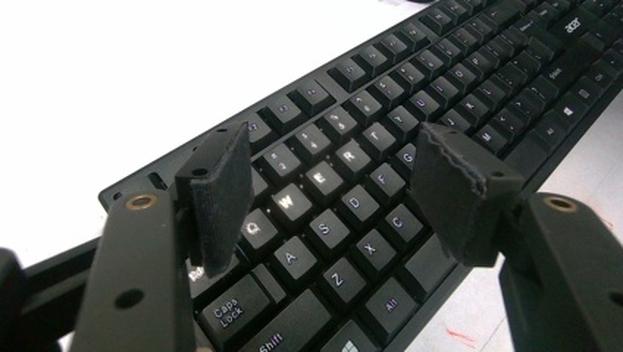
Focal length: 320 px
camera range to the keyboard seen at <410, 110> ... 17.4 cm
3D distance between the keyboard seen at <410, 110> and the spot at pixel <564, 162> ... 10.9 cm
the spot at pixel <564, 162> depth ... 19.6 cm
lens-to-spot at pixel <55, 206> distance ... 14.3 cm
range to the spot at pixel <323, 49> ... 21.5 cm
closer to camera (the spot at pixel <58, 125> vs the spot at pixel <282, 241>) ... the spot at pixel <282, 241>
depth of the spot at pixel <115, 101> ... 17.3 cm
